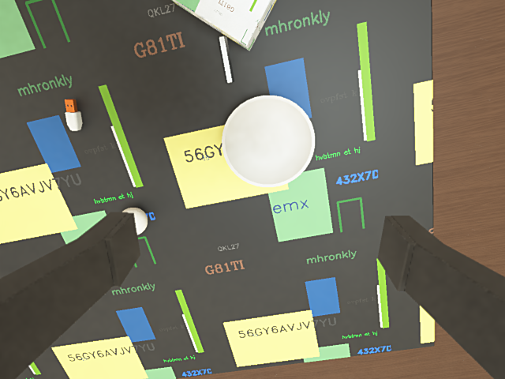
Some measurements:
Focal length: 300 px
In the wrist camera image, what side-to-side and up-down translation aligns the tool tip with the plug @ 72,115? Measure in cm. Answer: Left by 18.4 centimeters / up by 2.3 centimeters
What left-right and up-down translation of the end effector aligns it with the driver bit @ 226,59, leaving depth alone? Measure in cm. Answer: Left by 3.2 centimeters / up by 7.4 centimeters
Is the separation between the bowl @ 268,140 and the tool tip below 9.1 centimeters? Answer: No
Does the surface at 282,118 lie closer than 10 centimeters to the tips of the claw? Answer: No
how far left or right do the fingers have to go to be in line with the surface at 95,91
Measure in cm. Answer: Left by 16.4 centimeters
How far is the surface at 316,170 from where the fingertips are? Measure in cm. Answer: 21.2 centimeters
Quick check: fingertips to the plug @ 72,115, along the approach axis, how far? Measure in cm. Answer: 18.9 centimeters
